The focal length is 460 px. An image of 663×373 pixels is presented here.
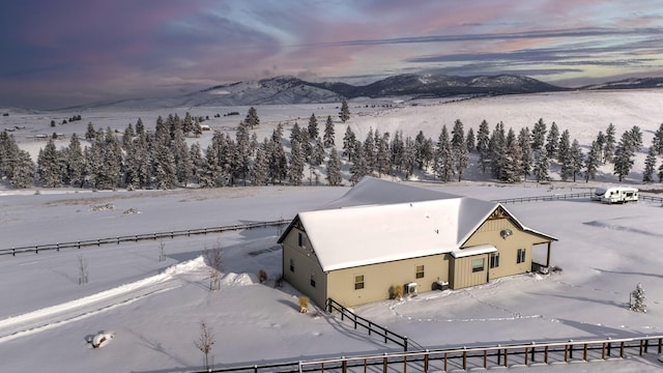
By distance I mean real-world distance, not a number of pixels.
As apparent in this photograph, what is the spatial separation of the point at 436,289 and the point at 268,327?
10920 mm

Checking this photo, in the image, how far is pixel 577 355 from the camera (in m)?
19.2

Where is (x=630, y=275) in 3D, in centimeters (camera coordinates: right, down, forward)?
(2002, 593, 3114)

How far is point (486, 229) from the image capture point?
29.7 metres

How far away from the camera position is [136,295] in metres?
27.8

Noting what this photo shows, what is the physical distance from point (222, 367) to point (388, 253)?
1169cm

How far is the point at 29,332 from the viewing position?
23.0 meters

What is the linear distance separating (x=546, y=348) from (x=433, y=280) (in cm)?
993

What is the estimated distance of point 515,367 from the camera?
1822cm

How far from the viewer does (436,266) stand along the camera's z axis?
28.2 meters

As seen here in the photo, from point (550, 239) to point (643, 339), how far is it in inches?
545

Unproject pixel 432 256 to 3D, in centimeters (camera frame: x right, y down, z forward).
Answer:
(607, 420, 2794)

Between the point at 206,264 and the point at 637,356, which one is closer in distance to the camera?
the point at 637,356

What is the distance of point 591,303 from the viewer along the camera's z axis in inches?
1031

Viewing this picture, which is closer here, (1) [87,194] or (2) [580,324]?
(2) [580,324]

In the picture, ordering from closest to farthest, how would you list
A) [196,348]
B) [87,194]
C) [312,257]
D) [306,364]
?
[306,364]
[196,348]
[312,257]
[87,194]

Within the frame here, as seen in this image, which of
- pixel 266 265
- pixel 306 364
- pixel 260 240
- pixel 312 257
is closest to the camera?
pixel 306 364

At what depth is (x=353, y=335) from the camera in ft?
71.9

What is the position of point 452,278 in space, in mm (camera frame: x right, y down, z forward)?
(7350, 5584, 28312)

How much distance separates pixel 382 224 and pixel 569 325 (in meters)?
11.2

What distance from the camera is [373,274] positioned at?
1037 inches

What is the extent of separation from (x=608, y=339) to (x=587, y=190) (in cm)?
6649

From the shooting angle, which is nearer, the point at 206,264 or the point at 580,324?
the point at 580,324
